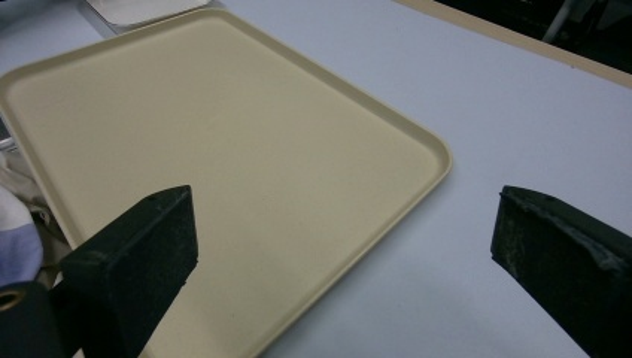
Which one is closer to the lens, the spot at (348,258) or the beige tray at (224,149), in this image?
The nearer one is the spot at (348,258).
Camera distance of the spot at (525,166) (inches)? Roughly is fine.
Maybe 11 inches.
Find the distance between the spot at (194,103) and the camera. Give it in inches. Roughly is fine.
Maybe 13 inches.
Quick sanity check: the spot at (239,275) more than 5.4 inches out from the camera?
yep
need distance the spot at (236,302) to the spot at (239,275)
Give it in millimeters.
Looks like 17 millimeters.
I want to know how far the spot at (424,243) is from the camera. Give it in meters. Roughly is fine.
0.23 meters or so.
